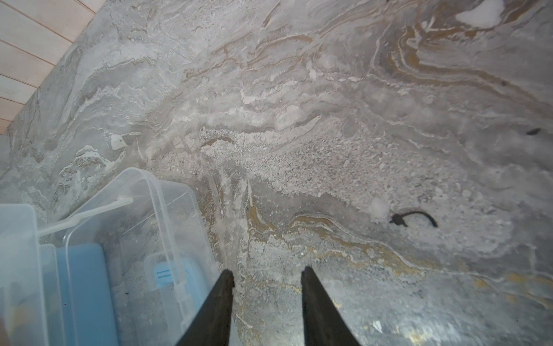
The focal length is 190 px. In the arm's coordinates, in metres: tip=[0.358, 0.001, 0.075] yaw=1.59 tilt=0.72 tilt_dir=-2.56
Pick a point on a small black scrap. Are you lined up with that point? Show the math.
Small black scrap: at (398, 220)
Where the gripper would land if lowered straight down: (295, 248)
Gap right in the picture ≈ 0.069 m
Gap up in the picture ≈ 0.024 m
Picture right, in the arm's axes = (cos(yaw), sin(yaw)) = (cos(1.59), sin(1.59)) = (-0.019, 1.000)
Picture up, in the arm's axes = (-sin(yaw), cos(yaw)) = (-1.000, -0.019)
Move = gap right × picture right + gap up × picture up = 0.069 × (-0.019, 1.000) + 0.024 × (-1.000, -0.019) = (-0.025, 0.069) m
Goal = tip + move = (0.358, 0.001) + (-0.025, 0.069) = (0.333, 0.070) m
Distance to move = √((-0.025)² + 0.069²) = 0.073 m
Lined up (within 0.02 m)? 0.073 ≥ 0.02, so no
